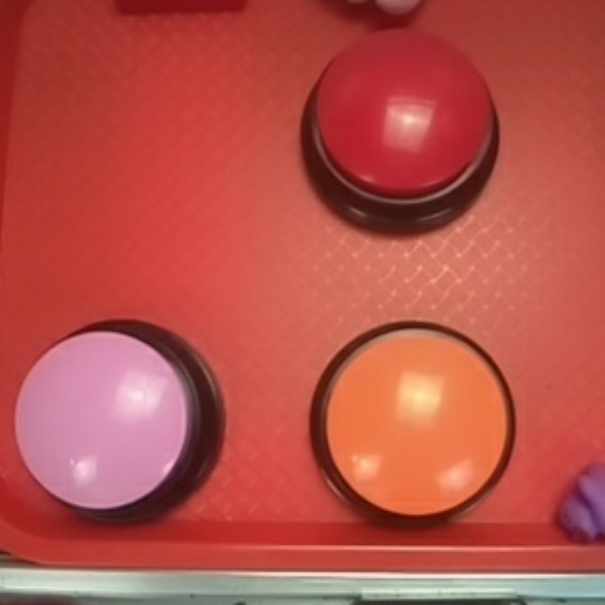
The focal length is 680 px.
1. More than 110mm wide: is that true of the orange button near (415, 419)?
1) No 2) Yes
1) No
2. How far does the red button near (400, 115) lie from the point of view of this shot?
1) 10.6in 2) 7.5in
1) 10.6in
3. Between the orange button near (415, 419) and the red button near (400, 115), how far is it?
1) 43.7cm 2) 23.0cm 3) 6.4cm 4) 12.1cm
4) 12.1cm
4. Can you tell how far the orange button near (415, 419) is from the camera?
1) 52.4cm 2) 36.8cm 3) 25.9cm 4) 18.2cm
3) 25.9cm
